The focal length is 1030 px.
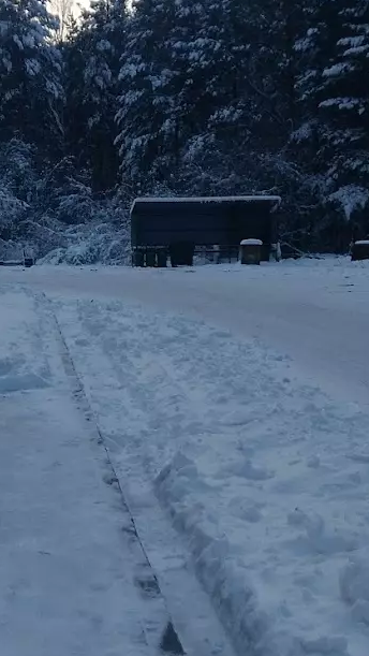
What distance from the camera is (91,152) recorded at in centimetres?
5077

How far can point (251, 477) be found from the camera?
5646 millimetres

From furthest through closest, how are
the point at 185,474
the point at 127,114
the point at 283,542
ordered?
the point at 127,114, the point at 185,474, the point at 283,542

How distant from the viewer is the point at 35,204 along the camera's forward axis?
46.8m

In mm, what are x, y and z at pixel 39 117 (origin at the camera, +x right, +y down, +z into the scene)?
(-6892, -9822, 49773)

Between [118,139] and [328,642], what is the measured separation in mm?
44140

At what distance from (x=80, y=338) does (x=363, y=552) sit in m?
8.23

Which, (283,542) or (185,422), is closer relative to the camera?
(283,542)

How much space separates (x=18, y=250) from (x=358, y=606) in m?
37.8

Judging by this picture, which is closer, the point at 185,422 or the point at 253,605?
the point at 253,605

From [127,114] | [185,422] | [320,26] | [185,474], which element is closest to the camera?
[185,474]

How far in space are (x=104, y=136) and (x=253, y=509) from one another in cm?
4679

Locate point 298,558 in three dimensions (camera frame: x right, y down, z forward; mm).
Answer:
(491, 984, 4337)

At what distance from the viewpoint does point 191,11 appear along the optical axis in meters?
44.7

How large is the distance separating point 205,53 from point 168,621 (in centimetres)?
4021

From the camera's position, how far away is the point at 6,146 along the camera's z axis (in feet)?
157

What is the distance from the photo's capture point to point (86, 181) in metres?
48.6

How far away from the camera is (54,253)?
3878 centimetres

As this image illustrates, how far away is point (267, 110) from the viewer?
40.1 meters

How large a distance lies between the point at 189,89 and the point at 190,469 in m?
38.5

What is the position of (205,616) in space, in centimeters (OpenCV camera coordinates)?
(9, 113, 395)

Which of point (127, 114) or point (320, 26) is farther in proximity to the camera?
point (127, 114)

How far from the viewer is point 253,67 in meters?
40.9
